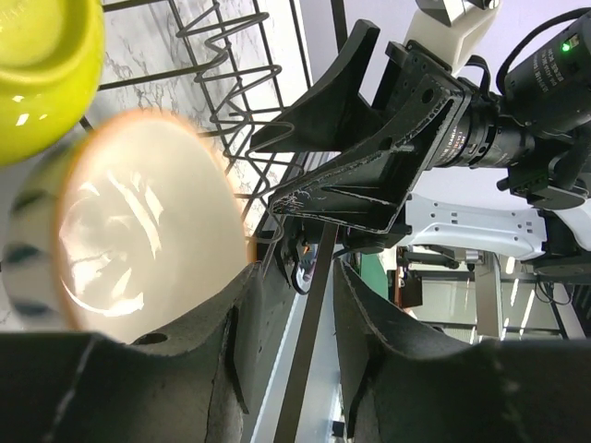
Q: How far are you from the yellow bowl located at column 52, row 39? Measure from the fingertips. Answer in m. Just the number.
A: 0.107
